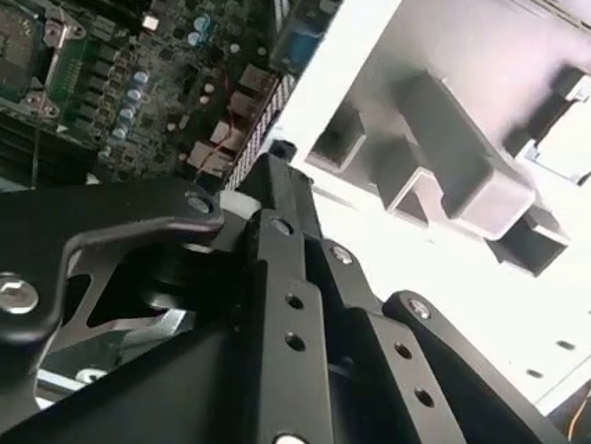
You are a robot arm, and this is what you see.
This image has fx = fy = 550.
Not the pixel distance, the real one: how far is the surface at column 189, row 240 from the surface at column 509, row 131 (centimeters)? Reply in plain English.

The estimated distance from the surface at column 509, row 131 to the surface at column 189, row 240 is 32.5 centimeters.

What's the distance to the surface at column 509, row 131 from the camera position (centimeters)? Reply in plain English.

The depth of the surface at column 509, row 131 is 37.9 centimeters.

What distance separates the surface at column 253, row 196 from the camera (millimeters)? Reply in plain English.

The camera is separated from the surface at column 253, row 196 by 151 millimeters.

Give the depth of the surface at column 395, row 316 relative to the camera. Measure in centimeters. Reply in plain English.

From where the picture was taken, the surface at column 395, row 316 is about 11.9 centimeters away.

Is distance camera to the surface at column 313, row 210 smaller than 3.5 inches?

nope

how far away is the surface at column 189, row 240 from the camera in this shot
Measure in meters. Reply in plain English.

The surface at column 189, row 240 lies at roughly 0.105 meters from the camera.

